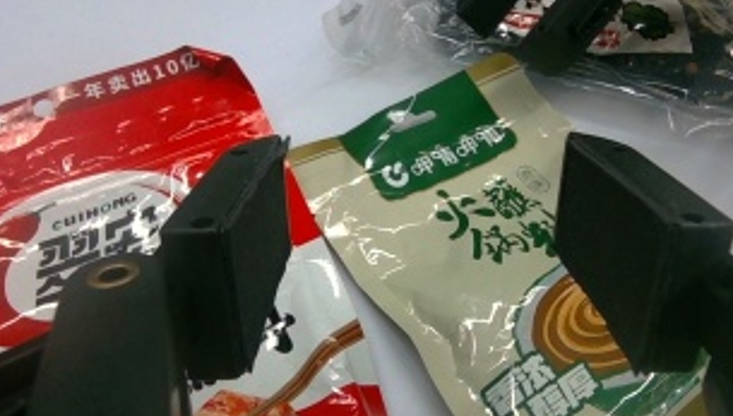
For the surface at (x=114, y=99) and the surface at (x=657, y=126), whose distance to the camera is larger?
the surface at (x=657, y=126)
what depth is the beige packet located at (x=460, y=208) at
219 mm
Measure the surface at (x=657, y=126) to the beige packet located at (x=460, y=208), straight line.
122 mm
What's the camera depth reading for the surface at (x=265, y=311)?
95 mm
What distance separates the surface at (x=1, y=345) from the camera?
174 mm
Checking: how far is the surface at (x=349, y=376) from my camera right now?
161 mm
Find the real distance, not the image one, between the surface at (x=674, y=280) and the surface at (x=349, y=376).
107 mm
